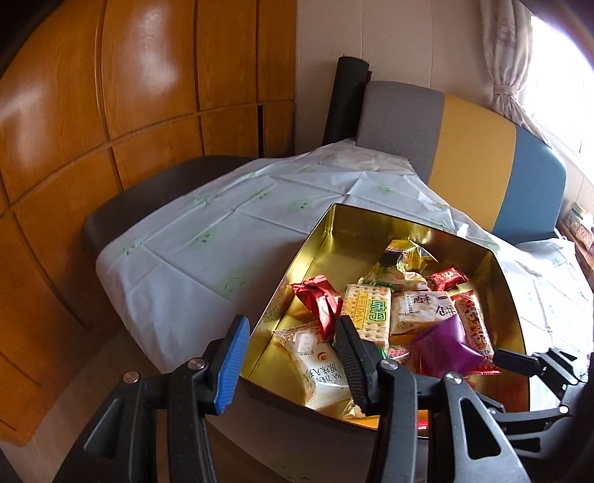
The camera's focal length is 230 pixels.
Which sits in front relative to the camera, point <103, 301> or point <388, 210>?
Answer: point <388, 210>
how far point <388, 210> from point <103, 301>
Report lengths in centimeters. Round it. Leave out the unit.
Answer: 102
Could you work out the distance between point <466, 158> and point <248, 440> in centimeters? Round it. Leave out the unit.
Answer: 110
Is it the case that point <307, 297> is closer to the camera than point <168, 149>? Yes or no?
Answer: Yes.
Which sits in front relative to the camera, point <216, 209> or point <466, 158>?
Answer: point <216, 209>
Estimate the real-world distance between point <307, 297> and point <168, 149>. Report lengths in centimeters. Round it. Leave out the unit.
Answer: 76
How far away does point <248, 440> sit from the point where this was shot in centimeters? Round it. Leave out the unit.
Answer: 14
